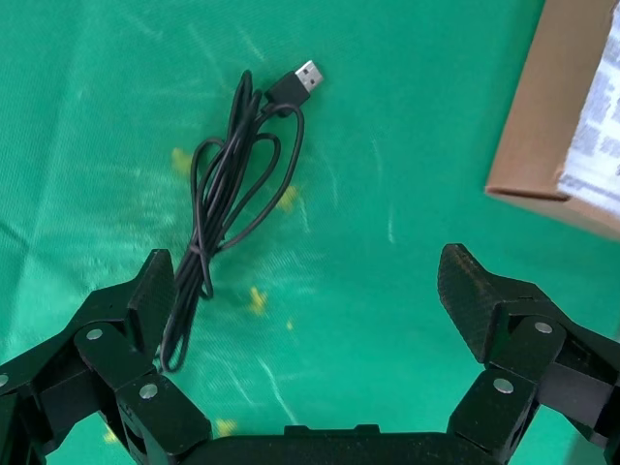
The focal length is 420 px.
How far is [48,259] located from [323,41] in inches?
6.83

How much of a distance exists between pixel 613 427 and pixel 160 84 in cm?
20.2

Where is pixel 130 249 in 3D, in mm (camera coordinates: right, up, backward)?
(-89, -8, -203)

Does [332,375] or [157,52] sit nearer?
[157,52]

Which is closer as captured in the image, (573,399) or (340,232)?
(573,399)

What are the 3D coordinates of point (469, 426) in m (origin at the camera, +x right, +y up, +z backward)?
(0.027, -0.033, -0.074)

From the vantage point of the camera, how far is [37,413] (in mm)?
84

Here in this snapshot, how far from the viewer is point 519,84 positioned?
27.3 centimetres

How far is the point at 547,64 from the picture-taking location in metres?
0.258

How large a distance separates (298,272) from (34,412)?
16.5 centimetres

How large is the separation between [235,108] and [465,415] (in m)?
0.171

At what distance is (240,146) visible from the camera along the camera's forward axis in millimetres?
206

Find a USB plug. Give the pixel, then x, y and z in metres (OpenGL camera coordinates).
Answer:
[297, 81], at (-0.006, 0.075, -0.212)

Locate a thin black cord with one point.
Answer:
[229,204]

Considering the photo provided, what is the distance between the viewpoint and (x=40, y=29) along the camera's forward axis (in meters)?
0.172

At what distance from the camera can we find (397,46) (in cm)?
23.8

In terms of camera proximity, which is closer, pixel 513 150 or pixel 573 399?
pixel 573 399

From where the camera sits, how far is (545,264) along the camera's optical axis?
1.042 feet

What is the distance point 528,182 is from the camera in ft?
0.834
